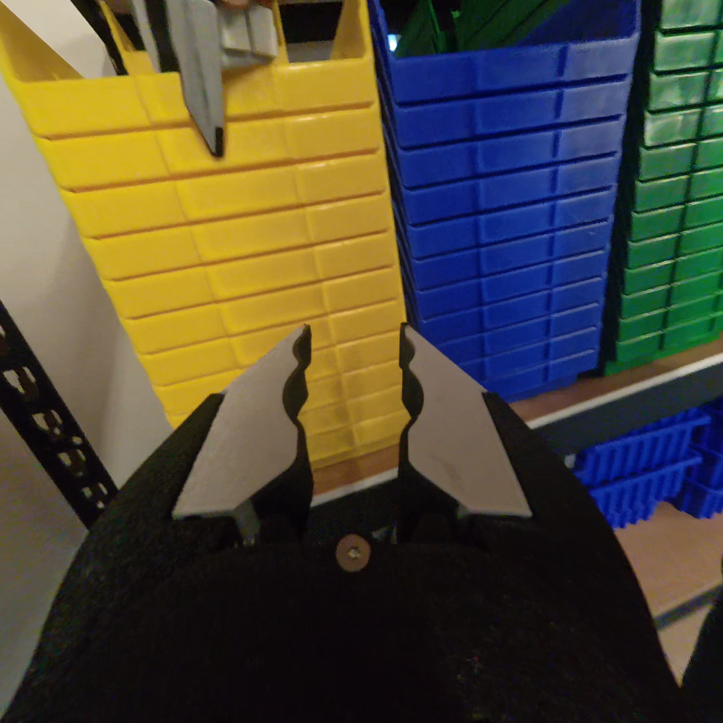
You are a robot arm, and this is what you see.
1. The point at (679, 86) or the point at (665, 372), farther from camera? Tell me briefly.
The point at (665, 372) sits farther back.
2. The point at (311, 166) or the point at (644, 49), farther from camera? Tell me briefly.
The point at (644, 49) sits farther back.
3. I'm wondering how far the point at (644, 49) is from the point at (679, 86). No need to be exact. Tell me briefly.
Close to 4 cm.
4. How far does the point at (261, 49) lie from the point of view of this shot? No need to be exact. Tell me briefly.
Looks like 18 cm.
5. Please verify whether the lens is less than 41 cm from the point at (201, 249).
Yes
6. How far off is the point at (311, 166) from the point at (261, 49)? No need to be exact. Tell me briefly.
The distance is about 6 cm.
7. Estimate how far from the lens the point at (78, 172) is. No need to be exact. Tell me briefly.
It's 18 cm away.
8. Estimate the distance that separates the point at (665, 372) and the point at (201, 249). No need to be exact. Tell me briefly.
49 cm
